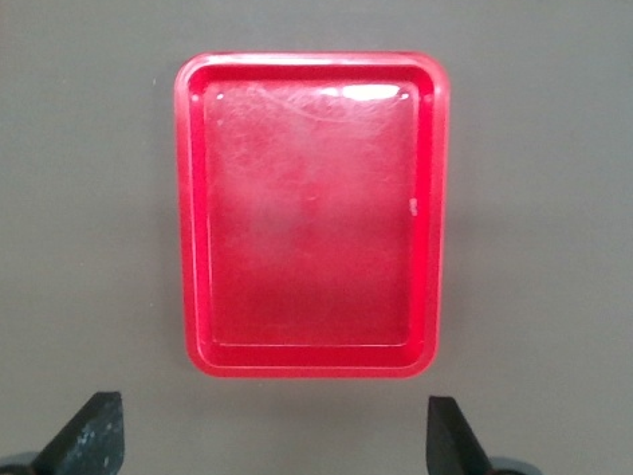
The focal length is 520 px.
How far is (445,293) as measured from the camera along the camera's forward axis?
0.568 metres

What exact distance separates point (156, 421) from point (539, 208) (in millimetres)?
489

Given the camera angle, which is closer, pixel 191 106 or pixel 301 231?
pixel 191 106

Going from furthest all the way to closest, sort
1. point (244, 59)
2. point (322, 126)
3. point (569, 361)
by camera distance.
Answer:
point (569, 361), point (322, 126), point (244, 59)

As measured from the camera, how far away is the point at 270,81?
521mm

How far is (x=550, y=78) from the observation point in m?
0.521

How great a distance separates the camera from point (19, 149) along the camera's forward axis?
1.769 feet

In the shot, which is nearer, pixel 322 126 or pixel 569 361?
pixel 322 126

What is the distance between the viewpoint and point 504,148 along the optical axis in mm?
536

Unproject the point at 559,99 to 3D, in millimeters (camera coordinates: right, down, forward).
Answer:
(249, -141, 525)

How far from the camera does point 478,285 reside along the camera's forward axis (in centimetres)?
56.6

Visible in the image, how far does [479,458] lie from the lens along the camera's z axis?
0.388 ft

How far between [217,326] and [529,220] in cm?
35.5

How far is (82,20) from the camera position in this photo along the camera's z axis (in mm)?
512

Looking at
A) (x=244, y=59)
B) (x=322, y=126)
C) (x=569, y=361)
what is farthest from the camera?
(x=569, y=361)

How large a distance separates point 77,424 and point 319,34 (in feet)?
1.518

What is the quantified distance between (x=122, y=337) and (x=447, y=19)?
48.4 centimetres

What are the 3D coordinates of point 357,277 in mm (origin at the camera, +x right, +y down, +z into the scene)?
(44, 42, 562)

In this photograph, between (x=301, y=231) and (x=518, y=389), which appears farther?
(x=518, y=389)

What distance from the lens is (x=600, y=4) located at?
1.659 ft

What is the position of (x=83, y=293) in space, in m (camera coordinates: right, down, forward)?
(-0.256, 0.061, 0.571)

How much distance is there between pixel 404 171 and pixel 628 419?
389mm

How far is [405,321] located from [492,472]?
1.521 ft
